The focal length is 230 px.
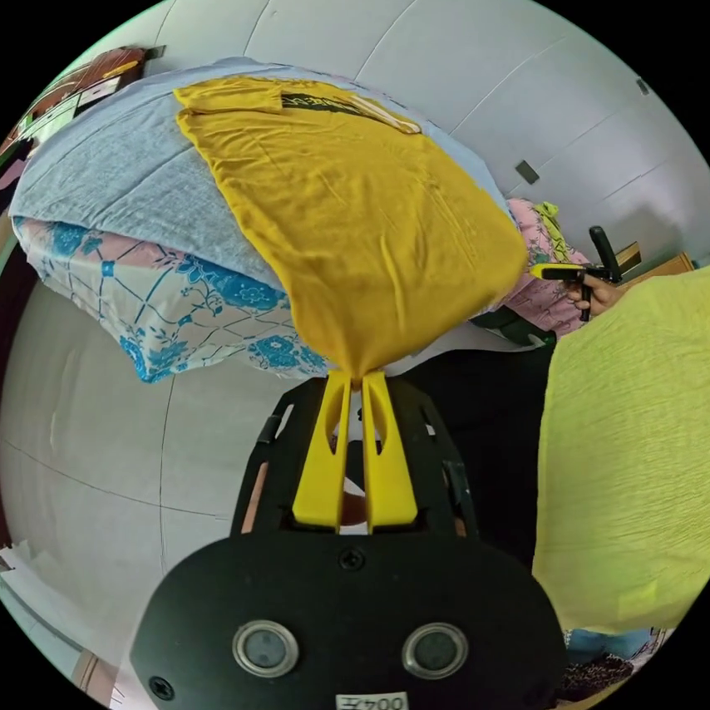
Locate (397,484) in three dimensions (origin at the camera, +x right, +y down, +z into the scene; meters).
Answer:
(0.014, 0.040, 0.066)

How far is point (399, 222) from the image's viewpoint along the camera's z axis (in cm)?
24.9

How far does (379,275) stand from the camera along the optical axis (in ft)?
0.678

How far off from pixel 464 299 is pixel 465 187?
14.04 inches

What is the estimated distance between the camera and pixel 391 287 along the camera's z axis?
209 millimetres

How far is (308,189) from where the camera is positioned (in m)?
0.206

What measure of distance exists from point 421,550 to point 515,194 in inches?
76.84

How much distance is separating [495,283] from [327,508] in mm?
372

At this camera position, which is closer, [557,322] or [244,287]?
[244,287]

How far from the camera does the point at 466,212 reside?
0.357 metres

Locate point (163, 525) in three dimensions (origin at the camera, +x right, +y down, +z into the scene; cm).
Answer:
(-81.2, 69.7, 60.6)

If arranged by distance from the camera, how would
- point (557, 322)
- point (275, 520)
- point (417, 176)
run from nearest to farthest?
point (275, 520) < point (417, 176) < point (557, 322)

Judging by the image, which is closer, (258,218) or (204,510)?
(258,218)

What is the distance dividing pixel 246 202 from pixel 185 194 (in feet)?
0.209

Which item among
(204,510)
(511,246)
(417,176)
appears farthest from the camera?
(204,510)

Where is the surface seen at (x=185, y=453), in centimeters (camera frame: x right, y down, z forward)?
(-68.3, 38.2, 74.0)

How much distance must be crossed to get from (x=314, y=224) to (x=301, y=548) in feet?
0.738

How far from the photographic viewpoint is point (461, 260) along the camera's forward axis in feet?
0.926

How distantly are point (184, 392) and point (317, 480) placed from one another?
1.008m

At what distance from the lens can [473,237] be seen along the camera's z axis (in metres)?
0.329

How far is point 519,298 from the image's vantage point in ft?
4.351

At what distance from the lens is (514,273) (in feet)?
1.198

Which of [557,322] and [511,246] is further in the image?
[557,322]
